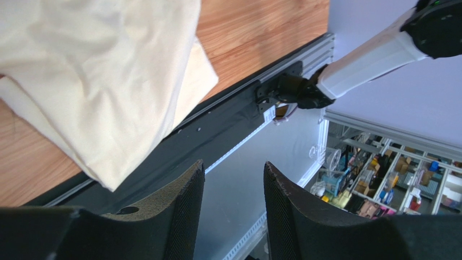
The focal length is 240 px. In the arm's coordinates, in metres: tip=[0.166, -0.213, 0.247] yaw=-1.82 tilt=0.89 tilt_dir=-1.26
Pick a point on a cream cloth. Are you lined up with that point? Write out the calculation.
Cream cloth: at (106, 68)
Spot straight below the gripper: (97, 89)
Gap right in the picture ≈ 0.017 m
Gap up in the picture ≈ 0.026 m
Picture right, in the arm's axes = (cos(yaw), sin(yaw)) = (cos(-1.82), sin(-1.82)) = (-0.247, -0.969)
Picture up, in the arm's axes = (-sin(yaw), cos(yaw)) = (0.969, -0.247)
Move = gap right * picture right + gap up * picture up = 0.017 * (-0.247, -0.969) + 0.026 * (0.969, -0.247) = (0.021, -0.023) m
New position = tip + move = (0.166, -0.213) + (0.021, -0.023) = (0.187, -0.236) m
Length of the move = sqrt(0.021^2 + (-0.023)^2) = 0.031 m
Lined up (within 0.02 m)? 0.031 >= 0.02, so no
